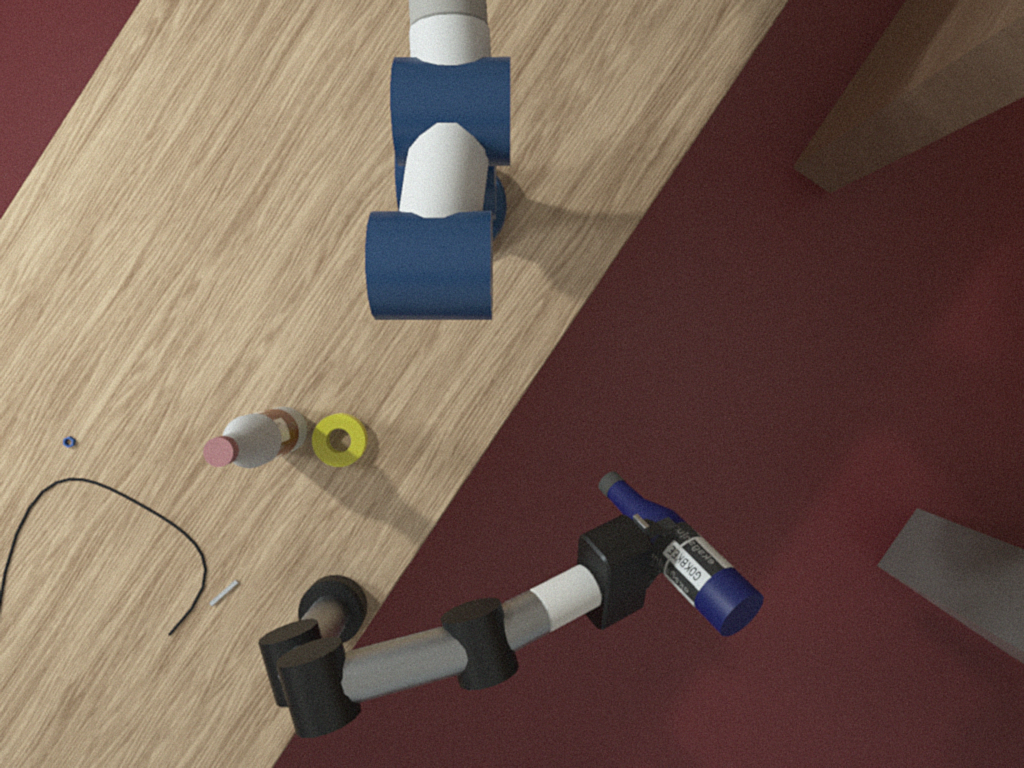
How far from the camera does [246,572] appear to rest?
3.397 feet

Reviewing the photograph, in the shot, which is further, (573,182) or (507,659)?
(573,182)

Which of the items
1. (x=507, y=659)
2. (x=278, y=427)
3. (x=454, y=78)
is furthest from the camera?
(x=278, y=427)

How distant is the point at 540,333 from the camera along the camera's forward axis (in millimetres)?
1023

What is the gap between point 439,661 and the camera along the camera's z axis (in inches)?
30.20

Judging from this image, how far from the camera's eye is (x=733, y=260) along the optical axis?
1.660 meters

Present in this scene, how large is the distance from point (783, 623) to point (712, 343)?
2.021 ft

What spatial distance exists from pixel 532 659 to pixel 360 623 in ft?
2.568

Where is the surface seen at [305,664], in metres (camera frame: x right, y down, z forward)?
(-0.188, 0.256, 0.724)

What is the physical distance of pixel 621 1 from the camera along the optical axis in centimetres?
100.6

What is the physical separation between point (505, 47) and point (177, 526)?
74.6 centimetres

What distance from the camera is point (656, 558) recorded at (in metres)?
0.883

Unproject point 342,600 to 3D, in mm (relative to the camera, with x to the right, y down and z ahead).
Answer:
(-213, 273, 1000)

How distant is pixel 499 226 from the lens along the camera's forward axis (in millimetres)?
984

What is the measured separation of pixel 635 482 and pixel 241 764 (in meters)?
0.932

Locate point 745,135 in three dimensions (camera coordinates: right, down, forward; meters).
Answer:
(0.485, -0.516, 1.650)

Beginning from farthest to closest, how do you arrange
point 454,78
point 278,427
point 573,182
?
point 573,182 → point 278,427 → point 454,78

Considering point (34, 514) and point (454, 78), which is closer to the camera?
point (454, 78)

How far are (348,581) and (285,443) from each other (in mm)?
211

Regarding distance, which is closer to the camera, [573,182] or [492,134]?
[492,134]

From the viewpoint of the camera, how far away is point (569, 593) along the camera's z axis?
825mm

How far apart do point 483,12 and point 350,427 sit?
0.531m

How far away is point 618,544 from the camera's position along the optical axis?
825 millimetres
